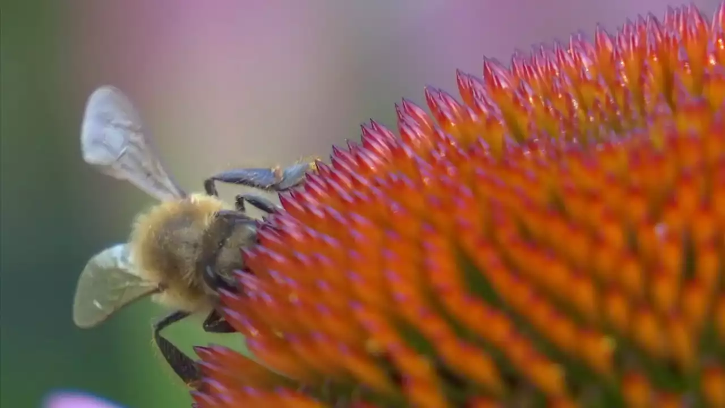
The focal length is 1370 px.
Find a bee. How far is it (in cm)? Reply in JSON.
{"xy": [167, 232], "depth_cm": 5.0}
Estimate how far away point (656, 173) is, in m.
0.040
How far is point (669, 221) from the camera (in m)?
0.039
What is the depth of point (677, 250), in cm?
3.9
